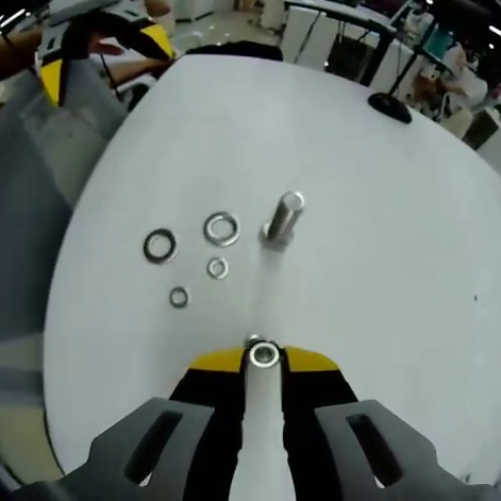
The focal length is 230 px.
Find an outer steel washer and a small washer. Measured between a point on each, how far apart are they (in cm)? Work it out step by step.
Outer steel washer: pixel (219, 240), depth ~ 21.1 cm
Small washer: pixel (160, 234), depth ~ 20.6 cm
Offset across the image ~ 6.0 cm
Depth offset = 21.1 - 20.6 = 0.5 cm
Total distance = sqrt(offset across the image**2 + depth offset**2) = sqrt(6.0**2 + 0.5**2) = 6.0 cm
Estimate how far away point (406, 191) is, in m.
0.270
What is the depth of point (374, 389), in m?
0.176
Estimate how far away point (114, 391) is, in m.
0.149
